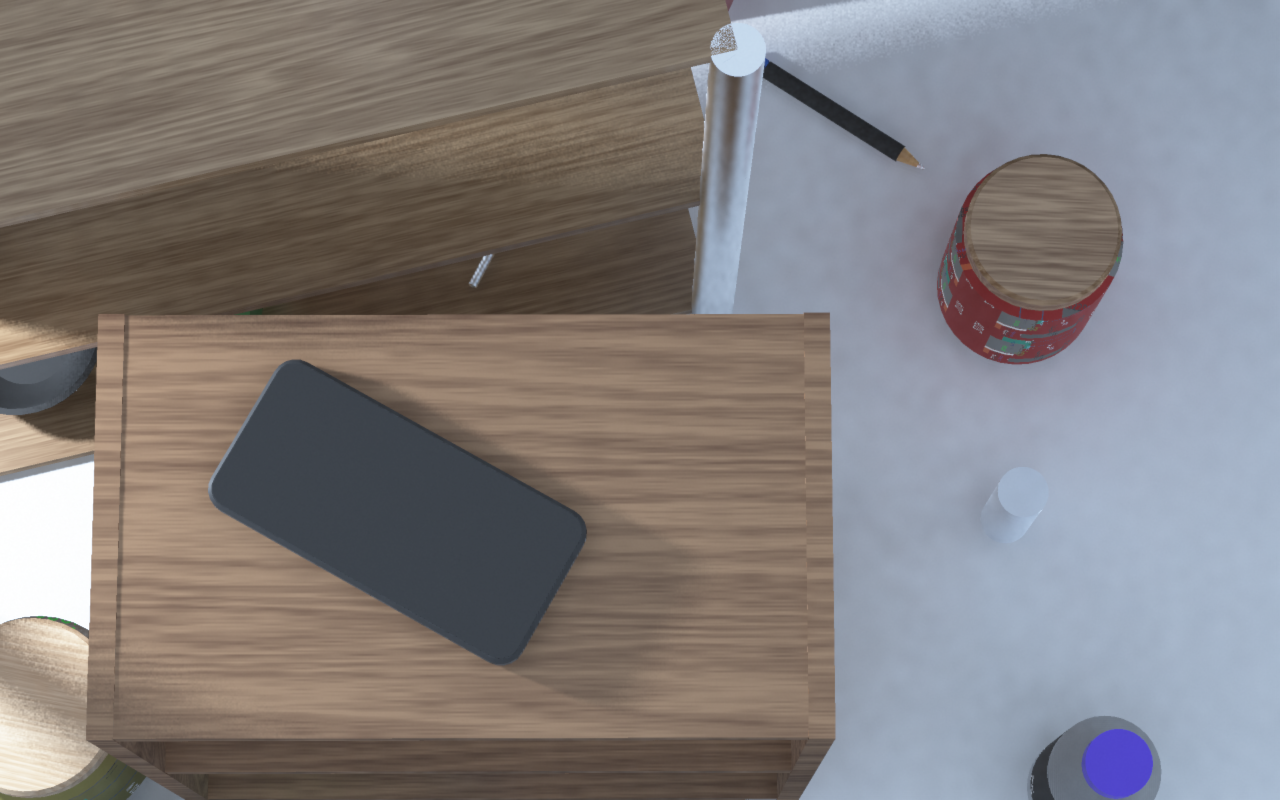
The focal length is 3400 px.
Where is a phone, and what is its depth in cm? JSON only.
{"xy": [398, 512], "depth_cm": 134.3}
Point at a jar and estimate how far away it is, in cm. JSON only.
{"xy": [1029, 258], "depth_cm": 156.4}
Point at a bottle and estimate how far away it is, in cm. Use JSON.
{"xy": [1097, 764], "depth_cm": 150.6}
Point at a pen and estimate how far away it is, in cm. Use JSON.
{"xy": [838, 114], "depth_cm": 169.8}
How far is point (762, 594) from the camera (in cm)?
134.5
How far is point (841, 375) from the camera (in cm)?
168.1
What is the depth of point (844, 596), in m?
1.660
